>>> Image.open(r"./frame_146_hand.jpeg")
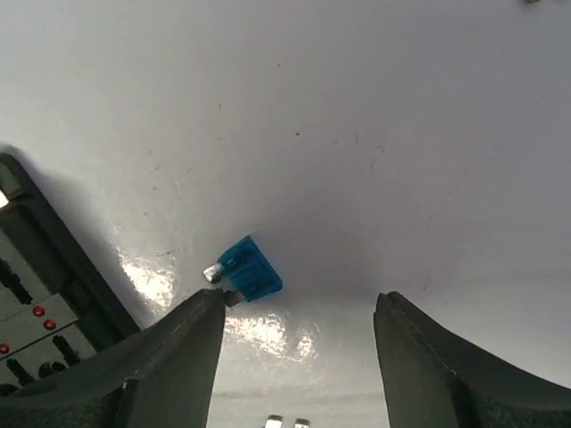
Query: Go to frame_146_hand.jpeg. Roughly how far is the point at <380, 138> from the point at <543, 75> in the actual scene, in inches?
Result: Approximately 1.9 inches
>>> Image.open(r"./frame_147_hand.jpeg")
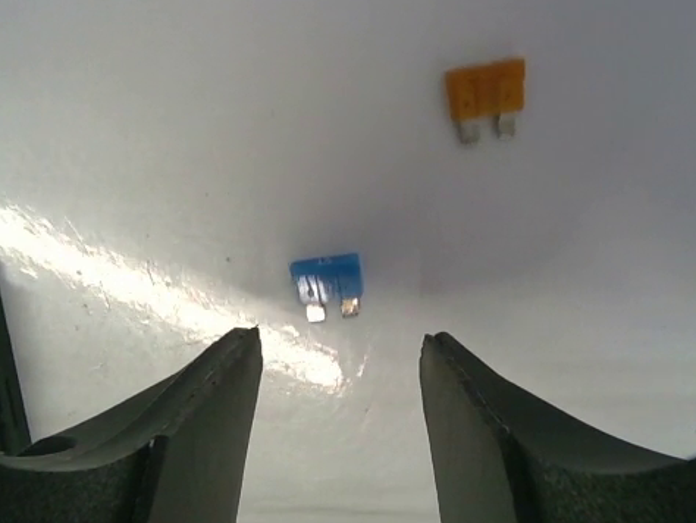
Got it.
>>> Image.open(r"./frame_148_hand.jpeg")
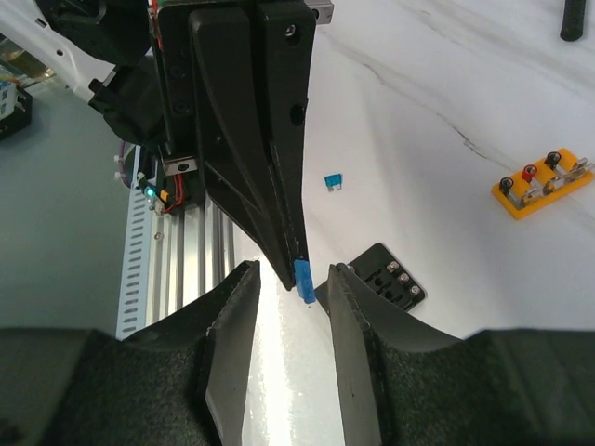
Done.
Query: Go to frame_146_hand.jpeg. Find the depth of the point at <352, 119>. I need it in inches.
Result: Approximately 5.4 inches
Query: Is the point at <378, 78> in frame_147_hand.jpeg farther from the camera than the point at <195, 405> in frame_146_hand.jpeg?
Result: Yes
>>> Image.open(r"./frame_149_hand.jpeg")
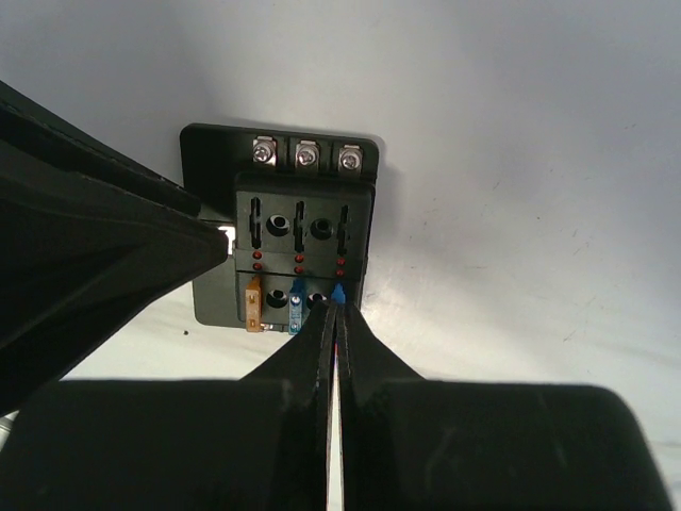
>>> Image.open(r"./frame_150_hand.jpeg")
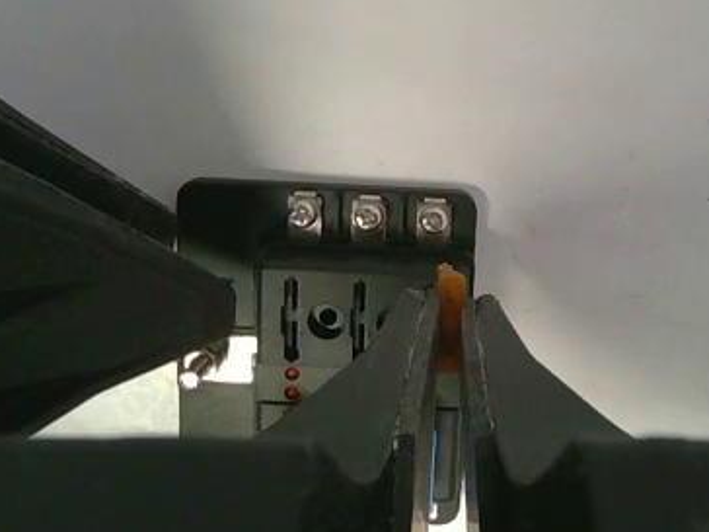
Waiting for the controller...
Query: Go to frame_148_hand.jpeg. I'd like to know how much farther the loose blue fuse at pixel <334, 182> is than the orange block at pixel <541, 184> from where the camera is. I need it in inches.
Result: Approximately 3.3 inches
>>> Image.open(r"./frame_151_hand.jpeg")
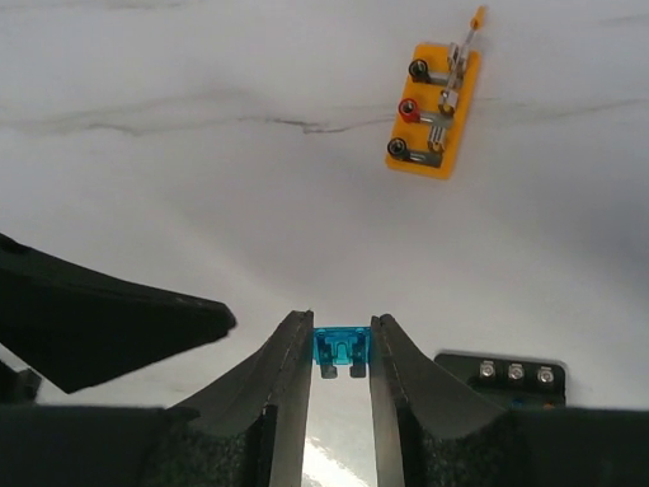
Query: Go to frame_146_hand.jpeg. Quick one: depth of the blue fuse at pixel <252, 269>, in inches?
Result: Approximately 5.8 inches
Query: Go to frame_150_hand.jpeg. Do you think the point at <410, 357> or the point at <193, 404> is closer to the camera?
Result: The point at <410, 357>
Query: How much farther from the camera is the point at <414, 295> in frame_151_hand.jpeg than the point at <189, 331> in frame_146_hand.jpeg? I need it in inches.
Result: 7.2 inches
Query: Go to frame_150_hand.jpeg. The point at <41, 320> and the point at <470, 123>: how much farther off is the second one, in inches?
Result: Approximately 1.5 inches
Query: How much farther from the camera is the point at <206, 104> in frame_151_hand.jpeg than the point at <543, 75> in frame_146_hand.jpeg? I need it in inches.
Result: 8.7 inches
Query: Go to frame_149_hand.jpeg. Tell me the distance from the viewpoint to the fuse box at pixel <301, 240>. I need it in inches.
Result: Approximately 5.7 inches
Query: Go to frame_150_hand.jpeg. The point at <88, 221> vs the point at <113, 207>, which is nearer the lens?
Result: The point at <88, 221>
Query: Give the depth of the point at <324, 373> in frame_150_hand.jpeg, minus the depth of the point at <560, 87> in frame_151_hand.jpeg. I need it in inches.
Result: -4.3 inches
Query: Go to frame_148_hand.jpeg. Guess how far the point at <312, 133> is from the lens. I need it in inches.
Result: Approximately 18.3 inches
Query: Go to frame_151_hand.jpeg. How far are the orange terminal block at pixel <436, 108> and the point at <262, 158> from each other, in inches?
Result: Approximately 4.6 inches
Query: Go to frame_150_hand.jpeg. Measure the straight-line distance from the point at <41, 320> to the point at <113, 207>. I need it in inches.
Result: Approximately 1.6 inches
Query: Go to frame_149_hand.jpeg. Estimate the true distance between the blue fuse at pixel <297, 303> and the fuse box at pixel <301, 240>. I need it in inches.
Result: Approximately 0.9 inches
